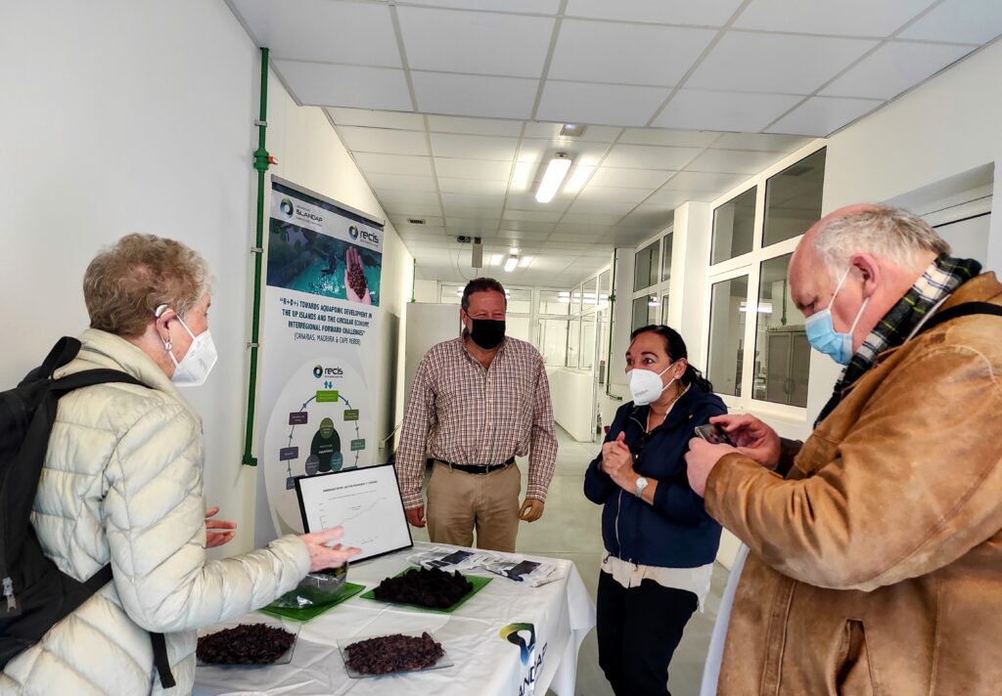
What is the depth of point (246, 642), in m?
1.343
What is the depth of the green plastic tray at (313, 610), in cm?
137.8
